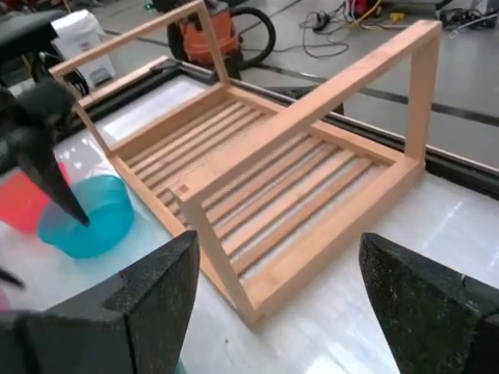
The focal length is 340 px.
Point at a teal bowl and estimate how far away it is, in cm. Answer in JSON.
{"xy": [83, 242], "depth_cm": 42.8}
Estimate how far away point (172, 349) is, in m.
0.08
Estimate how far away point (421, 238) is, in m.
0.33
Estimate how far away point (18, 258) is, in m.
0.46
